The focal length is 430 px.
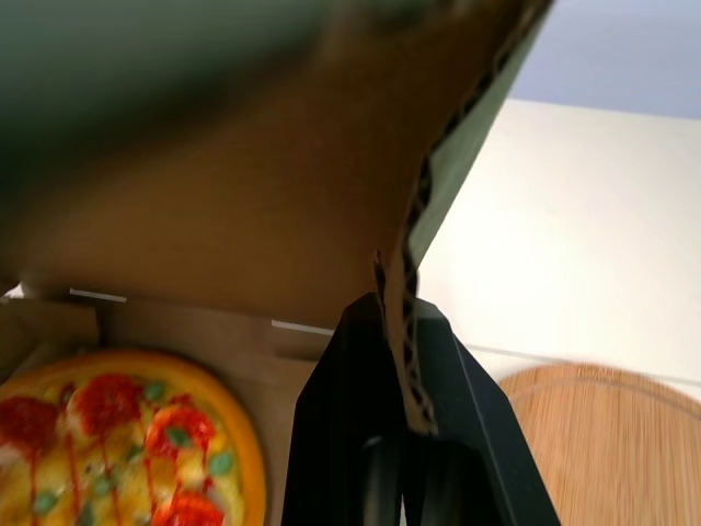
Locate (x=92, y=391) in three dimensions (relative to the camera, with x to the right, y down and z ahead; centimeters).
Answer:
(-13.2, 6.5, 21.6)

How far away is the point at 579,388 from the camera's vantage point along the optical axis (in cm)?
26.0

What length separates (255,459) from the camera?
0.695ft

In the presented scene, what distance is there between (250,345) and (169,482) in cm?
7.5

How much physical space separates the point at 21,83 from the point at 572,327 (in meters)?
0.310

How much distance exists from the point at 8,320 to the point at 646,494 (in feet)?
1.175

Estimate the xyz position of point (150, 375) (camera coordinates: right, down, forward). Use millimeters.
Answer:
(-106, 58, 224)

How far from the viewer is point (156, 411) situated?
0.697 ft

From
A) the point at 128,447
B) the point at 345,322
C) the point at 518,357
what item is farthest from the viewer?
the point at 518,357

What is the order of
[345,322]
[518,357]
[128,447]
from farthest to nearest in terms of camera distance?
[518,357]
[128,447]
[345,322]

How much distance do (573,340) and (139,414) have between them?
0.866 ft

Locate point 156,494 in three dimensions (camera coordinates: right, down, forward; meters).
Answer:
(-0.089, 0.105, 0.193)

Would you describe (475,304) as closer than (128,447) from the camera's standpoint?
No

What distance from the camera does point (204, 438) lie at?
0.212 metres

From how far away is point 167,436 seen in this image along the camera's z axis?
206mm

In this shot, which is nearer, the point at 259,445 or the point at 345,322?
the point at 345,322

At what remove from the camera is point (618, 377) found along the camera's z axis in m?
0.264

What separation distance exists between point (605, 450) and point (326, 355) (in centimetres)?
23.2

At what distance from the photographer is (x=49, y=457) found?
196mm

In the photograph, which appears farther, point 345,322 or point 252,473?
point 252,473

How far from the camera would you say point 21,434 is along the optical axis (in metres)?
0.201

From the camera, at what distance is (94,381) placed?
0.720 ft

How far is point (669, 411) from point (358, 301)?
0.864 feet
